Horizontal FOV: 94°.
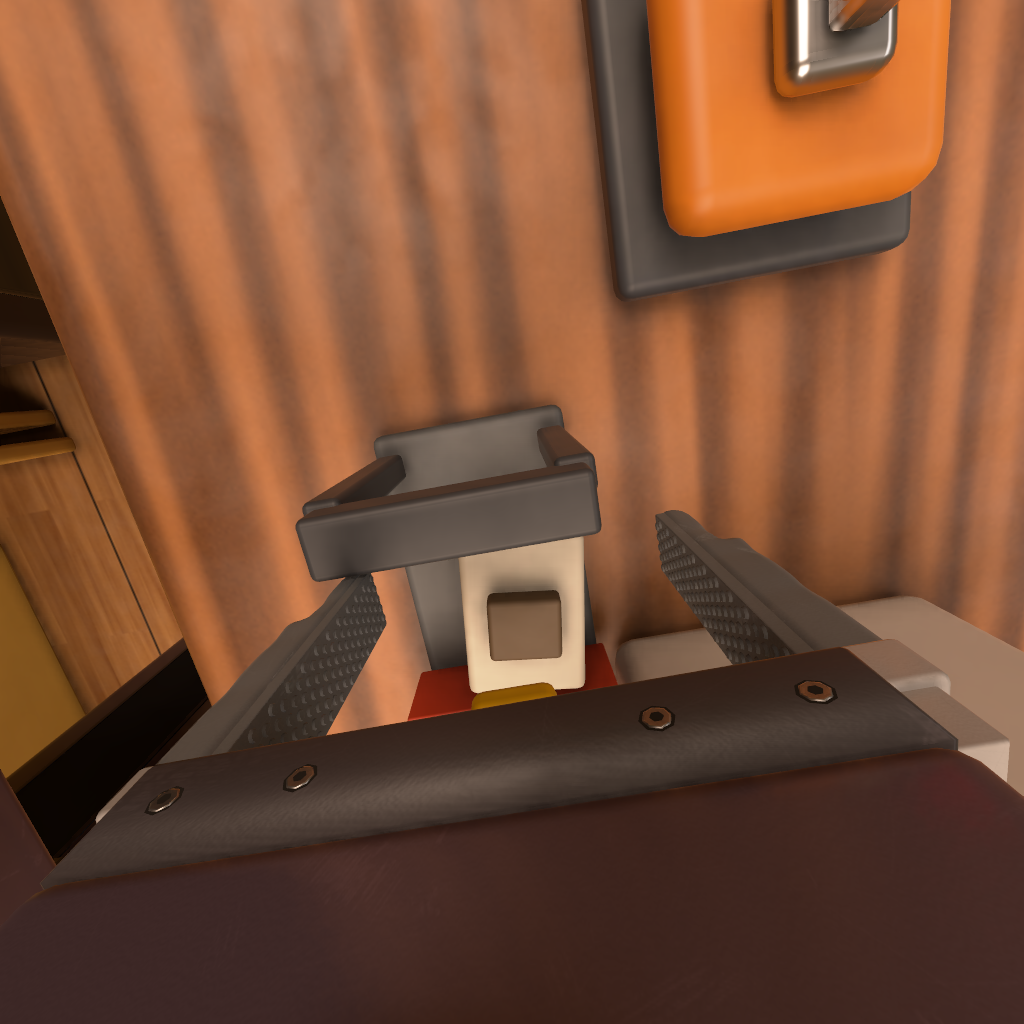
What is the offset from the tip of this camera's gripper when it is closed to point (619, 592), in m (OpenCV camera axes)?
(0.075, 0.034, 0.152)

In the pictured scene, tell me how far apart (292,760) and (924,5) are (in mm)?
335

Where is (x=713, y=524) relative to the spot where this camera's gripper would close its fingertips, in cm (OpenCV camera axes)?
(13.6, -1.4, 13.9)

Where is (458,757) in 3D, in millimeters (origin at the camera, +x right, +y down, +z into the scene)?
(-7, 33, 64)

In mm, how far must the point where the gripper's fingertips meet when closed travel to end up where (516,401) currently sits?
148

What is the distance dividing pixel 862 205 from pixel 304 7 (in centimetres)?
29.8

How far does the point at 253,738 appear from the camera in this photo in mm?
102

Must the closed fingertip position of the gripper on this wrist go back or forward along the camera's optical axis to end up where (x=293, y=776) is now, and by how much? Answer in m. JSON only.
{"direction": "back", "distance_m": 0.117}

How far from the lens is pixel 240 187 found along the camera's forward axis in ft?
0.875

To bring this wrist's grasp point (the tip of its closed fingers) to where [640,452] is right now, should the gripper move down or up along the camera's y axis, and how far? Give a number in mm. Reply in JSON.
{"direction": "up", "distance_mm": 62}

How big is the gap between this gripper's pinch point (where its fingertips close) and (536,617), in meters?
0.076

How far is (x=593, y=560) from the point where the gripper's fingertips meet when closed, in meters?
0.156

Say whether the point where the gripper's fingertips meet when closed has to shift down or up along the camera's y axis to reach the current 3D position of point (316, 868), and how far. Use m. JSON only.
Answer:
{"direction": "down", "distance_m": 0.016}

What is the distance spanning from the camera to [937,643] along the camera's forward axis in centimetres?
27.5

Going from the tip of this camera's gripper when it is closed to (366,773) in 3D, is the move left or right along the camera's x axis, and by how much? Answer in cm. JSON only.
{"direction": "left", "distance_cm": 2.1}

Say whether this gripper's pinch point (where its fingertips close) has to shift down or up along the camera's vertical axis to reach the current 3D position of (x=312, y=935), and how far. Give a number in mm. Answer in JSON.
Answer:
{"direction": "down", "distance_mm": 17}

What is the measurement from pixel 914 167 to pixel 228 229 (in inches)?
13.64

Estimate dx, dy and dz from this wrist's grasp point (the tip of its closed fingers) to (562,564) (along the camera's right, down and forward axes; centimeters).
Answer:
(2.6, 0.6, 7.6)

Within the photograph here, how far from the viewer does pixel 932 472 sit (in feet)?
1.032

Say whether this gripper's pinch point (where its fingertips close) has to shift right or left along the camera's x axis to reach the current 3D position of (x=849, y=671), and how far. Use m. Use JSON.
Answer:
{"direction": "right", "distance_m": 0.044}
